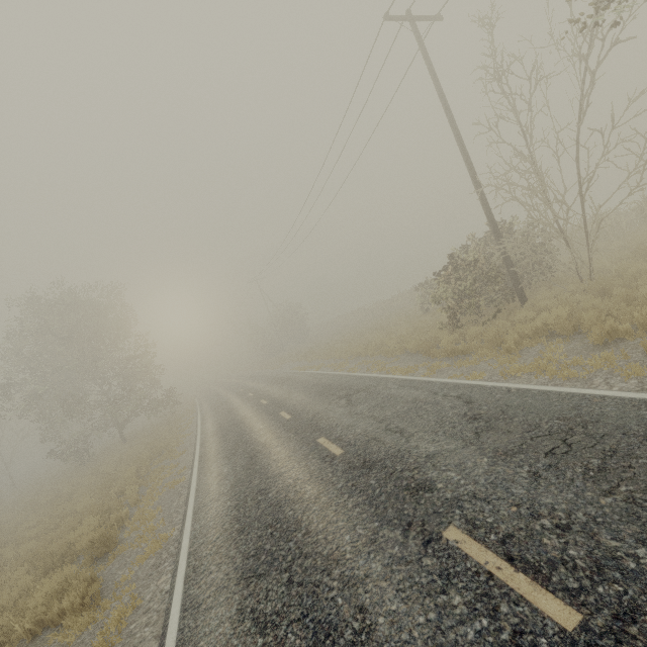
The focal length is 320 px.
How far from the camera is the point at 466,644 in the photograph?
107 inches

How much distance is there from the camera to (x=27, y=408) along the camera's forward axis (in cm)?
2422

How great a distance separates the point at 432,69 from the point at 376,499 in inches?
584

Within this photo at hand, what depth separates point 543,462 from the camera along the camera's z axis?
14.1 feet

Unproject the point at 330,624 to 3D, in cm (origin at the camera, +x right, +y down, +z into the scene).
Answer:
(7, 324, 348)

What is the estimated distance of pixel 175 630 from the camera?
456 centimetres

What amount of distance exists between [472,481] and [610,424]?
2.05 metres

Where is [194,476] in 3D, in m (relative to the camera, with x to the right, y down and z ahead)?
(-4.31, 5.12, 10.82)

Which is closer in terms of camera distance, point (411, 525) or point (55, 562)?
point (411, 525)

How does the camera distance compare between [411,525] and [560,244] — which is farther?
[560,244]

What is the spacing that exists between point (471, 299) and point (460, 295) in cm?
47

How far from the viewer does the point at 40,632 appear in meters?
6.38

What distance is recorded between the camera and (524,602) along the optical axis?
2.82m

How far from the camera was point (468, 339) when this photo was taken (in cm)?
1147

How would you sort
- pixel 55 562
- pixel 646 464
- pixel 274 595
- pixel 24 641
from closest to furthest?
pixel 646 464 < pixel 274 595 < pixel 24 641 < pixel 55 562

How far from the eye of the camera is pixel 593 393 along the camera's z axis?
537 cm

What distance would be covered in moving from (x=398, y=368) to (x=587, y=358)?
5814 mm

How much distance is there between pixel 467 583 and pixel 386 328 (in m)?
20.6

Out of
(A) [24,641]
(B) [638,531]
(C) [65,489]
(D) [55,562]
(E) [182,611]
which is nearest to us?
(B) [638,531]

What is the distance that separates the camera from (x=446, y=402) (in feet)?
24.2

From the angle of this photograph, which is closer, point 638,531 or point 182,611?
point 638,531

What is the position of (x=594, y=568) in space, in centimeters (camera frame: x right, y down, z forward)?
(237, 214, 283)

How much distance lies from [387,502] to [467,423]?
2287 millimetres
